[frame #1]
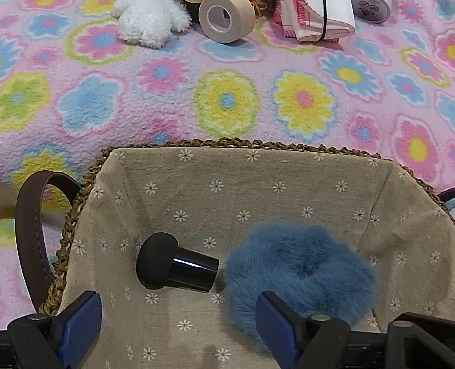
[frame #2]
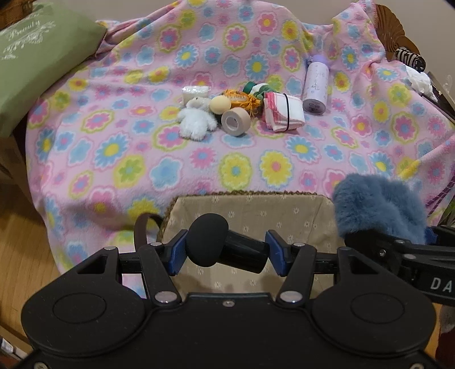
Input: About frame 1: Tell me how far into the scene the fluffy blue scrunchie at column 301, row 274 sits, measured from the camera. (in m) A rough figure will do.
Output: 0.23 m
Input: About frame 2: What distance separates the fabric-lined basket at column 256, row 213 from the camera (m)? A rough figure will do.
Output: 0.30 m
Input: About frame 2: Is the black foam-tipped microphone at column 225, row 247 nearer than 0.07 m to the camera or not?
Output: no
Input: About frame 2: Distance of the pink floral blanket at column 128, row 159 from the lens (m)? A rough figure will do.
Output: 0.30 m
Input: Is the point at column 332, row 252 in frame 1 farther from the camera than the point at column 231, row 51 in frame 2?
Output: no
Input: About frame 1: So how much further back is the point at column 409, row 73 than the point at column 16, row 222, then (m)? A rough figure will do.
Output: 0.23 m
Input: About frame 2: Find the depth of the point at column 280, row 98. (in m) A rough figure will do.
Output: 0.38 m
